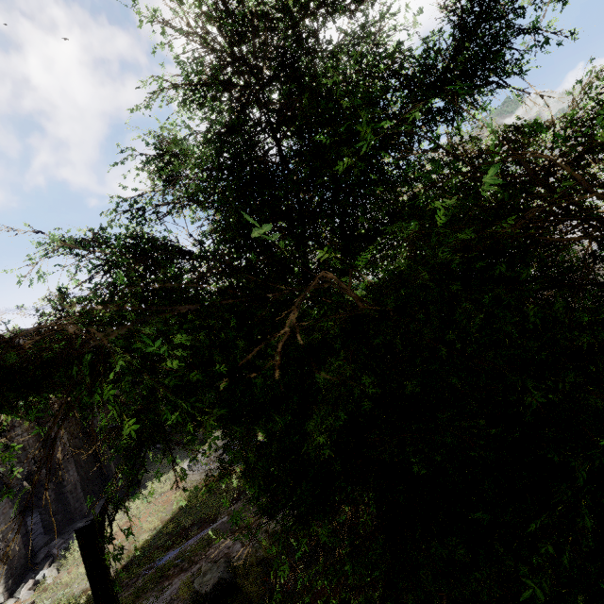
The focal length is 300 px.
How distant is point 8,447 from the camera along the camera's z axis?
1943 mm

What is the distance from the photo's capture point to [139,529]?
15.3 metres

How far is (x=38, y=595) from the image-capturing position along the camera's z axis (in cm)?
1298

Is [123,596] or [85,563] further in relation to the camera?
[123,596]

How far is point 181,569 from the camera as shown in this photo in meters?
11.7

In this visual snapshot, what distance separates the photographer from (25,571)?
14.4m

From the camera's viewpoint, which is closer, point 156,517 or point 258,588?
point 258,588

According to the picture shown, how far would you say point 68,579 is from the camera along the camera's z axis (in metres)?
13.2

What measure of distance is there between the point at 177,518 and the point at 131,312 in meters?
17.4

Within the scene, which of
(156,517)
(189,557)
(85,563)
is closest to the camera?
(85,563)

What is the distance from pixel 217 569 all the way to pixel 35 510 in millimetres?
20111

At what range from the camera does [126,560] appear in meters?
13.3

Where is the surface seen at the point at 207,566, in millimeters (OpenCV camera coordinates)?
(-3462, 9663, 11023)

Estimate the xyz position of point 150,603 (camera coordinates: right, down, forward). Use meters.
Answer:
(-5.30, 10.55, 10.57)

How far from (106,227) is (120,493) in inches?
864

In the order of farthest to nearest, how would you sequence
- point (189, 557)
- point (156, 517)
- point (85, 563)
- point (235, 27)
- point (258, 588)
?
point (156, 517) → point (189, 557) → point (258, 588) → point (85, 563) → point (235, 27)

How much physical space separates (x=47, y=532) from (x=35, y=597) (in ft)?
17.5

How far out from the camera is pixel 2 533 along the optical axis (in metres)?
13.8

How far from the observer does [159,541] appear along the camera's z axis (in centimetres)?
1388

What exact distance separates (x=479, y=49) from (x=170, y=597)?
1662 cm

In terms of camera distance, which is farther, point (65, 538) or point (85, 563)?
point (65, 538)

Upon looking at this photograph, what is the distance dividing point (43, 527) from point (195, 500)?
9405 millimetres

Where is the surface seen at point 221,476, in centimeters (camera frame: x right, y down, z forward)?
(-131, 282, 489)
